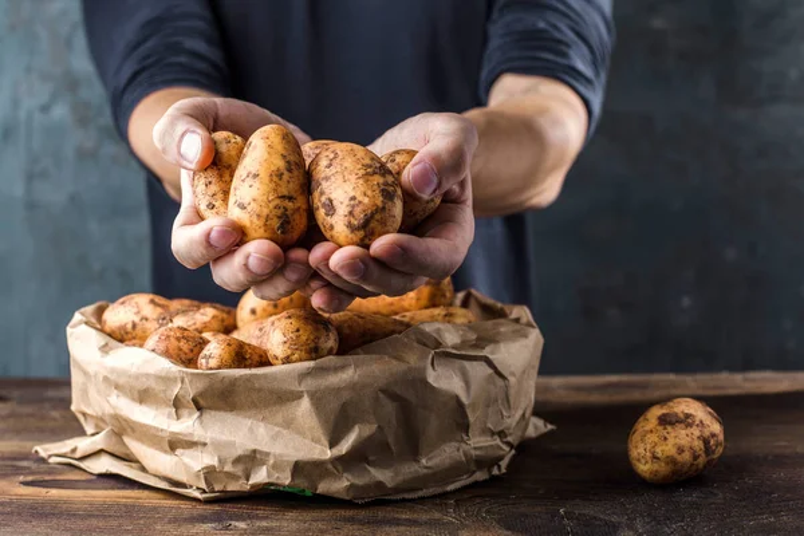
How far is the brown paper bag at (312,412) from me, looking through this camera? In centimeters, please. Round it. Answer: Depth: 105 centimetres.
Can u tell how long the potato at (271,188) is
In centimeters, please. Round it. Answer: Probably 9 centimetres.
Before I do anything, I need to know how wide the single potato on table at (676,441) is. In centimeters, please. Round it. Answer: Close to 7 centimetres.
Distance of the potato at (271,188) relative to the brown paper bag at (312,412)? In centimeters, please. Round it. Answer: Close to 17 centimetres.
